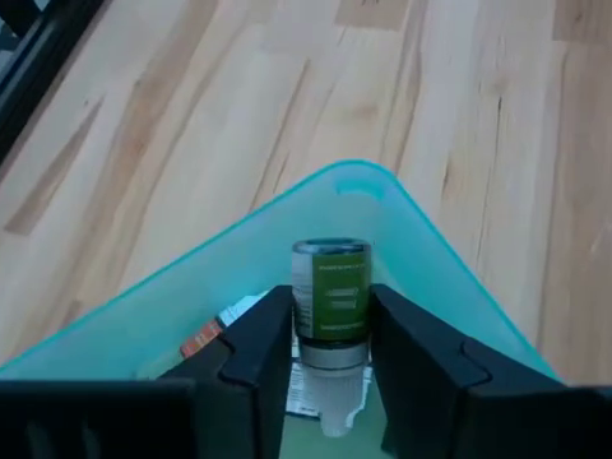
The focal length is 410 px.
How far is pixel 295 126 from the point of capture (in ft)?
0.796

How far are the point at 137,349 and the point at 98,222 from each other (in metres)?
0.084

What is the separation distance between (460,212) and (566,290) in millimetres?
58

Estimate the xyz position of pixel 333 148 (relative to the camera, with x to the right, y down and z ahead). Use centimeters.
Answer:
(1.5, -4.5, 23.3)

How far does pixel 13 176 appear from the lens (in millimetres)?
256

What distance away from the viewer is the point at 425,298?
0.579 ft

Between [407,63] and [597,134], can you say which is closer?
[597,134]

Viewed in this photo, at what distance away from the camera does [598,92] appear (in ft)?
0.742

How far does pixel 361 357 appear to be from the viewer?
0.306ft

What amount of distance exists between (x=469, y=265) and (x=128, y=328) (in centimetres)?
15.8

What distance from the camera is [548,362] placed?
0.582 feet

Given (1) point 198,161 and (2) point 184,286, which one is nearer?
(2) point 184,286

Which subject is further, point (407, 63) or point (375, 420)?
point (407, 63)

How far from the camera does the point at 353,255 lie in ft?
0.295

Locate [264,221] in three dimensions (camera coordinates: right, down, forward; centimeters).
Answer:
(-1.6, -0.3, 15.8)

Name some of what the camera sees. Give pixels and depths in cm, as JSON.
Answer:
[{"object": "green-labelled food coloring bottle", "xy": [332, 297], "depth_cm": 9.0}]

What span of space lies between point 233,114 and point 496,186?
0.154 meters

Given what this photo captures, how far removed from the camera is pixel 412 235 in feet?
0.508
